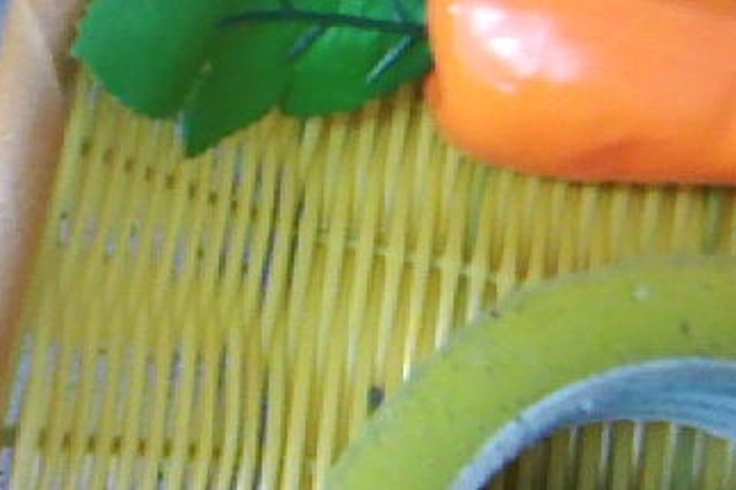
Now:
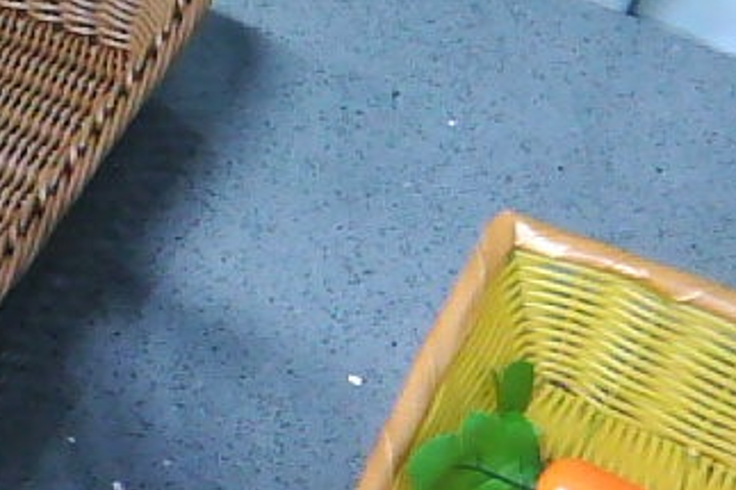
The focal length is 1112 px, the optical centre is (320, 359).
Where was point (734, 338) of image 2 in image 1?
out of view
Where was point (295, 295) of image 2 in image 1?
out of view
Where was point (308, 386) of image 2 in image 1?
out of view
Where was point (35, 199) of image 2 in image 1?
out of view
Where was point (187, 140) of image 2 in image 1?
out of view
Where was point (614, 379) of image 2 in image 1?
out of view
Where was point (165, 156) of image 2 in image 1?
out of view
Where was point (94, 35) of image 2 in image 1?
out of view
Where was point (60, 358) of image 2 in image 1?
out of view
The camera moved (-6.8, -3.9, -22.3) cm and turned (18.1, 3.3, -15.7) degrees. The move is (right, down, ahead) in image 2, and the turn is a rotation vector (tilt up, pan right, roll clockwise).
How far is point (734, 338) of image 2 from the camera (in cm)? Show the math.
Same point in image 1: out of view, so can't triangulate
Depth by eye ≈ 43.1 cm
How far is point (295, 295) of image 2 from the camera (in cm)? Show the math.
Same point in image 1: out of view, so can't triangulate
Depth by eye ≈ 50.3 cm
